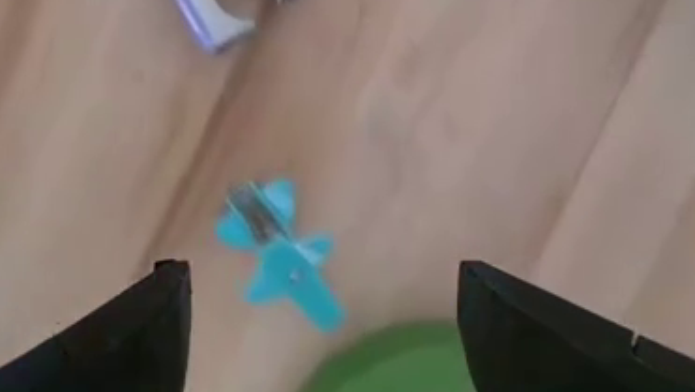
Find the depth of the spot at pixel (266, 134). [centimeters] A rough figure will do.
That's 21 cm.

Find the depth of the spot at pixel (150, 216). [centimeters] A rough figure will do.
That's 21 cm.

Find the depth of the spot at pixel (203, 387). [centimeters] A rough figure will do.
That's 22 cm.

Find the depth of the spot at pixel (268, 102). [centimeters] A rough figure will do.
That's 21 cm.

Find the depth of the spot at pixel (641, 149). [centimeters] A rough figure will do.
That's 25 cm.

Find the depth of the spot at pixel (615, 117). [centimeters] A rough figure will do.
That's 24 cm.

